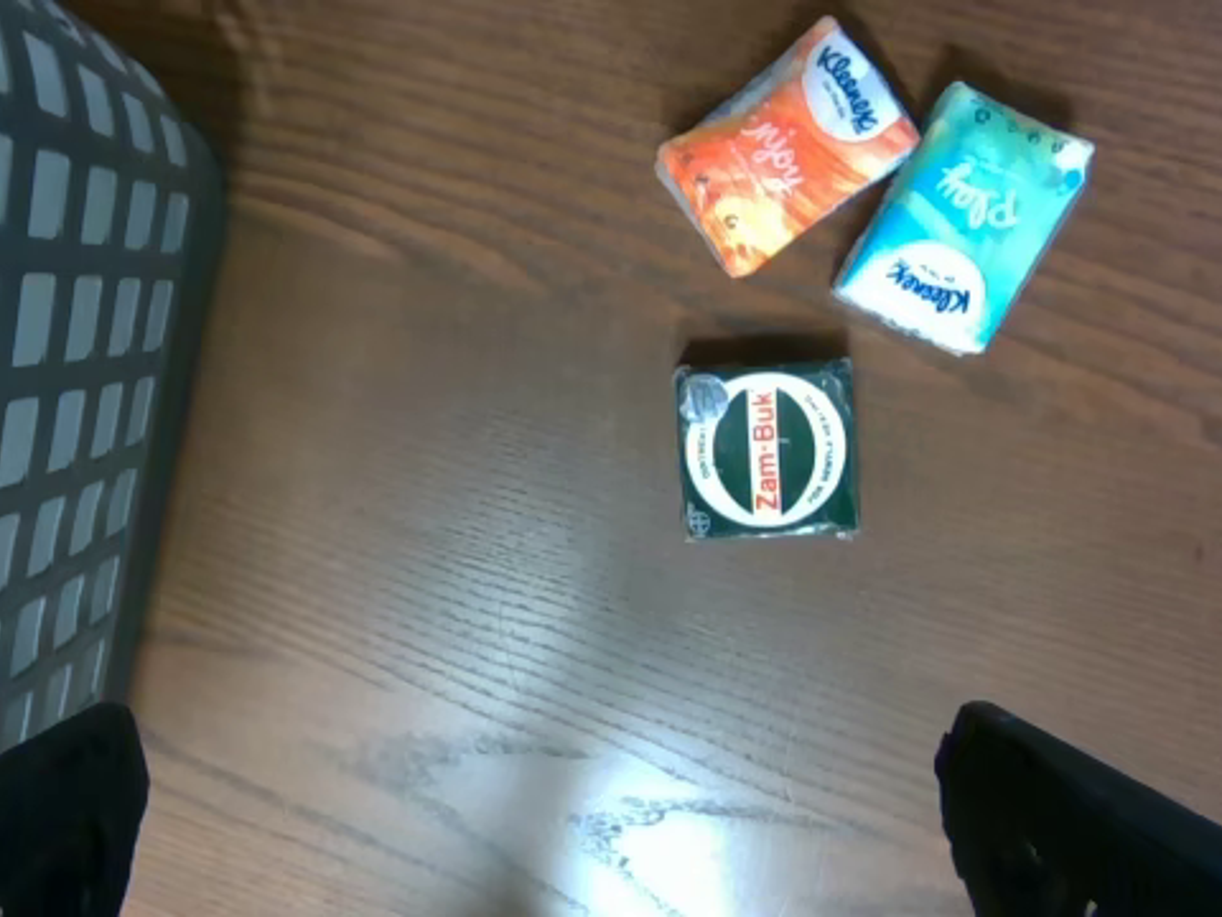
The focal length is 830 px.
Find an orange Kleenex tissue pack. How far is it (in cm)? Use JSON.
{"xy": [813, 131], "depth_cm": 27.0}
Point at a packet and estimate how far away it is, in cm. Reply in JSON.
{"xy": [943, 258], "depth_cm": 27.0}
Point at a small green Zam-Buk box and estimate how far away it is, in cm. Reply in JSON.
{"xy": [767, 419], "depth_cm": 29.2}
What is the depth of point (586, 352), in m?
0.326
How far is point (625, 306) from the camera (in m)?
0.320
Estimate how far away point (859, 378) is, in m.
0.309
